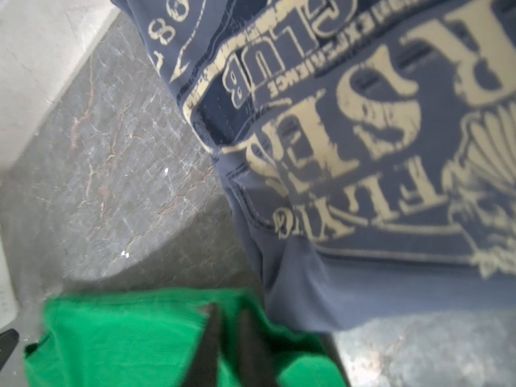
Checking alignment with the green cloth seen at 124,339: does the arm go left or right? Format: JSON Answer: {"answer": "left"}
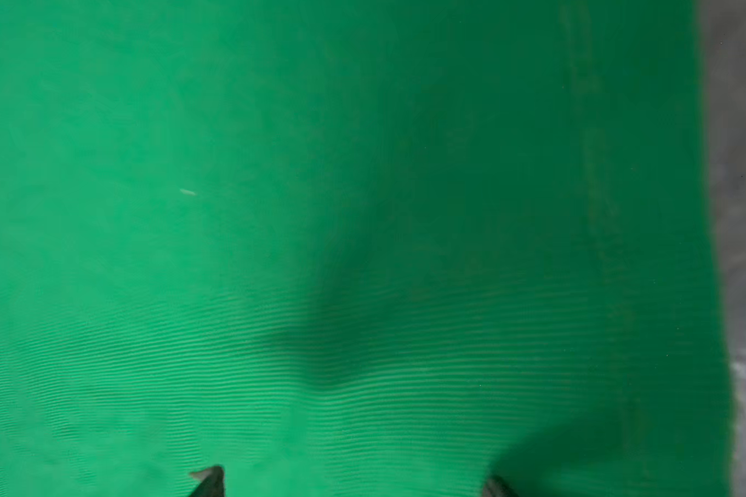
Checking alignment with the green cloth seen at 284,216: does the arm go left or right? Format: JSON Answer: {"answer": "left"}
